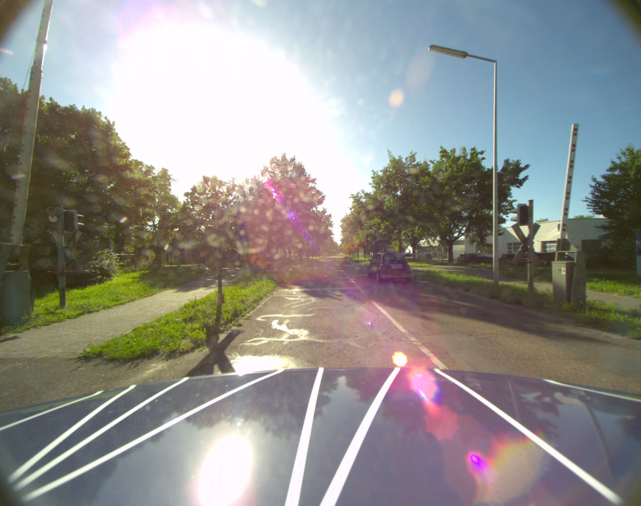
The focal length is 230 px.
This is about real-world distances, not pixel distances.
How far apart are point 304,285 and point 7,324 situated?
8886 mm

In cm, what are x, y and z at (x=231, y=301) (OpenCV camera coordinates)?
(-274, 139, 686)

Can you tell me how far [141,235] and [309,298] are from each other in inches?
1697

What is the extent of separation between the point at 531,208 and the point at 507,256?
21625 millimetres

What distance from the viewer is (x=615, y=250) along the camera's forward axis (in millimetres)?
15215

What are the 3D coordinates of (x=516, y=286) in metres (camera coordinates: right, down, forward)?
(8.23, 1.32, 9.54)

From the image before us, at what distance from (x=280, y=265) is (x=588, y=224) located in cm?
4421

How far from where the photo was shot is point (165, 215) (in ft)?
114

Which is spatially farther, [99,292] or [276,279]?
[276,279]

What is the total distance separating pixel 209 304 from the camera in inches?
238

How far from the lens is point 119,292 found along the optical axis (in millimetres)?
9415

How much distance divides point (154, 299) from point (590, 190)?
1162 inches

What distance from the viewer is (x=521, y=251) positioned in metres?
6.54

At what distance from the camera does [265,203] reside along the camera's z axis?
26.4 metres

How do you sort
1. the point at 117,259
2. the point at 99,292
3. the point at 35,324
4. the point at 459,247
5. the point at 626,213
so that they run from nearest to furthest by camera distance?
1. the point at 35,324
2. the point at 99,292
3. the point at 117,259
4. the point at 626,213
5. the point at 459,247

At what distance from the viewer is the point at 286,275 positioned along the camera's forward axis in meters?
16.6

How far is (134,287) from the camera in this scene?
1061 centimetres

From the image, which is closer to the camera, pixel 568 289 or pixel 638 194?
pixel 568 289

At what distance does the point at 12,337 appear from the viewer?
4.68 metres

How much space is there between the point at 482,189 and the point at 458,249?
109 ft

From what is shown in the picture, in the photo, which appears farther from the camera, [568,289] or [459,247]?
[459,247]

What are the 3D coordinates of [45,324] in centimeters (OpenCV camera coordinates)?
(-661, 164, 539)

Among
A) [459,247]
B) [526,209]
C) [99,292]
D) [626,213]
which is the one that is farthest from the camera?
[459,247]
